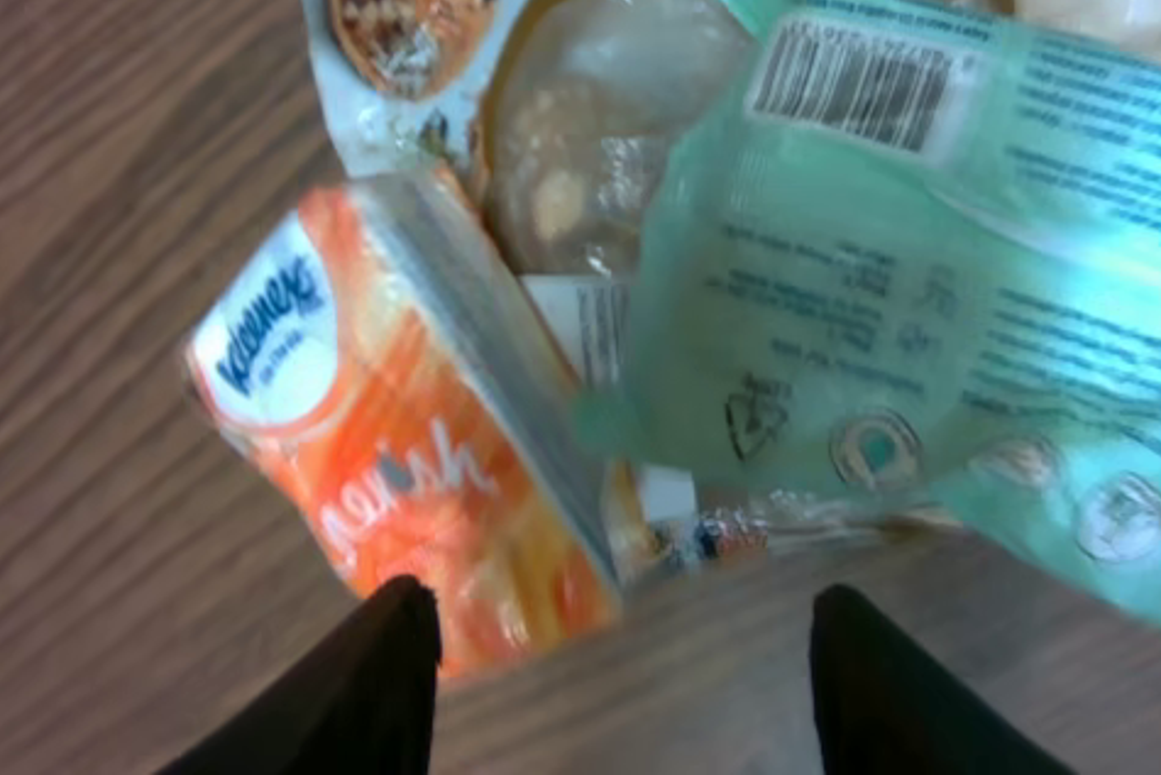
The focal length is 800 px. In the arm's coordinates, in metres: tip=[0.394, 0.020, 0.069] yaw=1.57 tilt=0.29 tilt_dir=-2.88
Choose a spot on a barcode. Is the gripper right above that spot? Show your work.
Barcode: at (859, 81)
Going straight down, the gripper lands at: (663, 489)
Gap right in the image ≈ 0.027 m
Gap up in the image ≈ 0.066 m
Image right, in the arm's axes = (cos(yaw), sin(yaw)) = (cos(1.57), sin(1.57)) = (0.001, 1.000)
Image up, in the arm's axes = (-sin(yaw), cos(yaw)) = (-1.000, 0.001)
Move = gap right × image right + gap up × image up = 0.027 × (0.001, 1.000) + 0.066 × (-1.000, 0.001) = (-0.066, 0.027) m
Target = tip + move = (0.394, 0.020) + (-0.066, 0.027) = (0.328, 0.047) m
Length of the move = √((-0.066)² + 0.027²) = 0.071 m
Lined up (within 0.02 m)? 0.071 ≥ 0.02, so no
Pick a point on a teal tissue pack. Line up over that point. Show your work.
Teal tissue pack: at (1032, 287)
Going straight down, the gripper lands at: (663, 489)
Gap right in the image ≈ 0.050 m
Gap up in the image ≈ 0.039 m
Image right, in the arm's axes = (cos(yaw), sin(yaw)) = (cos(1.57), sin(1.57)) = (0.001, 1.000)
Image up, in the arm's axes = (-sin(yaw), cos(yaw)) = (-1.000, 0.001)
Move = gap right × image right + gap up × image up = 0.050 × (0.001, 1.000) + 0.039 × (-1.000, 0.001) = (-0.039, 0.050) m
Target = tip + move = (0.394, 0.020) + (-0.039, 0.050) = (0.355, 0.070) m
Length of the move = √((-0.039)² + 0.050²) = 0.063 m
Lined up to begin with (within 0.02 m)? 0.063 ≥ 0.02, so no
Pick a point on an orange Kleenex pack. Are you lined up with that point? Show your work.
Orange Kleenex pack: at (382, 375)
Going straight down, the gripper lands at: (663, 489)
Gap right in the image ≈ -0.042 m
Gap up in the image ≈ 0.024 m
Image right, in the arm's axes = (cos(yaw), sin(yaw)) = (cos(1.57), sin(1.57)) = (0.001, 1.000)
Image up, in the arm's axes = (-sin(yaw), cos(yaw)) = (-1.000, 0.001)
Move = gap right × image right + gap up × image up = -0.042 × (0.001, 1.000) + 0.024 × (-1.000, 0.001) = (-0.024, -0.042) m
Target = tip + move = (0.394, 0.020) + (-0.024, -0.042) = (0.370, -0.022) m
Length of the move = √((-0.024)² + (-0.042)²) = 0.048 m
Lined up (within 0.02 m)? 0.048 ≥ 0.02, so no
